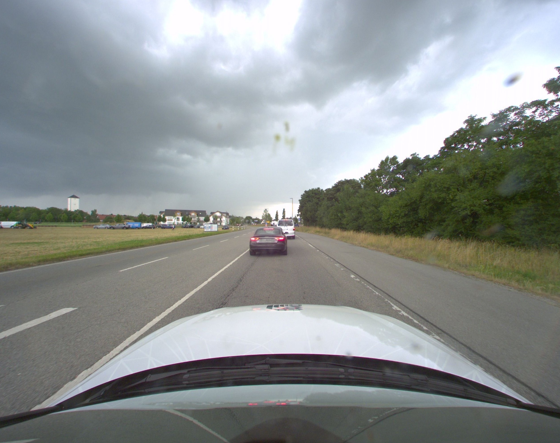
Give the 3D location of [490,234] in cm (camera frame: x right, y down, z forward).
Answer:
(1319, 78, 1345)

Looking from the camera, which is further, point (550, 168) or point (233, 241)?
point (233, 241)

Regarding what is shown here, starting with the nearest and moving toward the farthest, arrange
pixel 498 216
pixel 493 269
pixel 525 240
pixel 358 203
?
pixel 493 269
pixel 525 240
pixel 498 216
pixel 358 203

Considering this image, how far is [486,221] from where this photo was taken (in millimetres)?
12419

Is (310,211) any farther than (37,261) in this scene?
Yes

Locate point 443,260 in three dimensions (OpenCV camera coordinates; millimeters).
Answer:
(6912, 1617, 9086)

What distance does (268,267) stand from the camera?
25.0 ft

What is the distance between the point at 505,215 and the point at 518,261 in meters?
5.39

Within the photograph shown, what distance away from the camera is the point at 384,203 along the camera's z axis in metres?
23.9

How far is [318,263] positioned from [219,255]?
5.04 metres

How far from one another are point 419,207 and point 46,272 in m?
23.4

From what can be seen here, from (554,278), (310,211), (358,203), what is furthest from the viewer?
(310,211)

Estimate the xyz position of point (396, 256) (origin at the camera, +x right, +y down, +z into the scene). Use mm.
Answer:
(5847, 1732, 10826)

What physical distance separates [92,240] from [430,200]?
41.9 meters

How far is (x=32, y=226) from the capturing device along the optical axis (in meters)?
61.2

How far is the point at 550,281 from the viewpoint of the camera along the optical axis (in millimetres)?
5900

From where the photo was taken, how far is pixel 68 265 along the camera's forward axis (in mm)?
8616

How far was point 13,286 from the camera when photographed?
18.3ft

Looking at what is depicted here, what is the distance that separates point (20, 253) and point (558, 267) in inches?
1160

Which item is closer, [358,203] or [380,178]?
[358,203]

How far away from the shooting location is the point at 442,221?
58.1 feet

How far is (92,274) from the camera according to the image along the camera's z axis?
6.93m

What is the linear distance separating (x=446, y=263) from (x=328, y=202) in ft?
134
